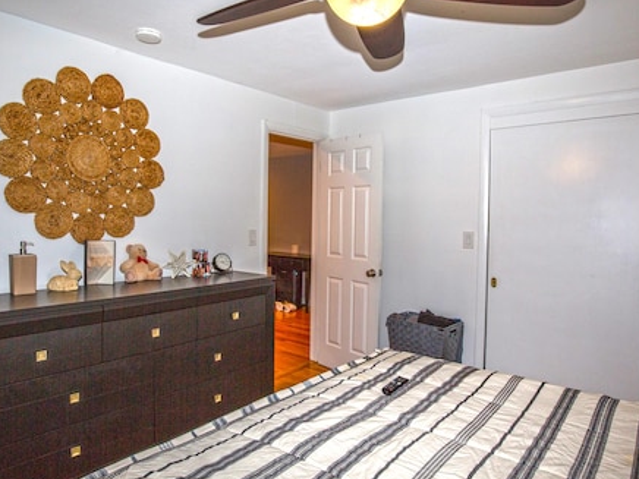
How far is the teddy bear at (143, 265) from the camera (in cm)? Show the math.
Endpoints: (119, 268), (162, 268)
Physical size ≈ 25.3 cm
Apparent size = 162 − 119 = 43 px
Focal length ≈ 440 px
Distance from the camera = focal length × physical size / apparent size = 440 × 25.3 / 43 = 258.9 cm
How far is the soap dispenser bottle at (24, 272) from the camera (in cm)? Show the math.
Endpoints: (22, 240), (24, 296)
Physical size ≈ 26.6 cm
Apparent size = √((24 − 22)² + (296 − 240)²) = 56 px
Distance from the camera = focal length × physical size / apparent size = 440 × 26.6 / 56 = 209.0 cm
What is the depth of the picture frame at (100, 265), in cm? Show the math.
Endpoints: (100, 239), (99, 284)
Physical size ≈ 24.7 cm
Apparent size = √((100 − 99)² + (284 − 239)²) = 45 px
Distance from the camera = focal length × physical size / apparent size = 440 × 24.7 / 45 = 241.5 cm
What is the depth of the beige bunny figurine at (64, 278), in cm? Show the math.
Endpoints: (48, 280), (81, 280)
Physical size ≈ 16.5 cm
Apparent size = 81 − 48 = 33 px
Distance from the camera = focal length × physical size / apparent size = 440 × 16.5 / 33 = 220.0 cm
